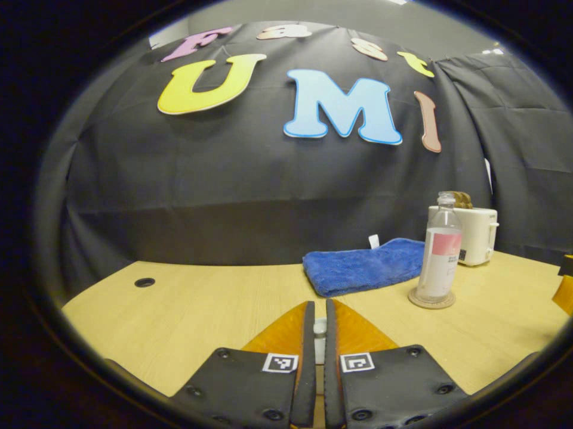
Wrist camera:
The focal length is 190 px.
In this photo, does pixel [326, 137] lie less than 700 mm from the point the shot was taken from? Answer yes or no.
yes
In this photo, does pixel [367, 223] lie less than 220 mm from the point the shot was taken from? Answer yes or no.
no
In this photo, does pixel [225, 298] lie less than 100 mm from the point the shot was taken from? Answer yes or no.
no
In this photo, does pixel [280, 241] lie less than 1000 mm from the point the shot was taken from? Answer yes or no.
yes
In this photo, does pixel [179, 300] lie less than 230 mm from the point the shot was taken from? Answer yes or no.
no
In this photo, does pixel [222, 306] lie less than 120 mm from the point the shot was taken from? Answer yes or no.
no
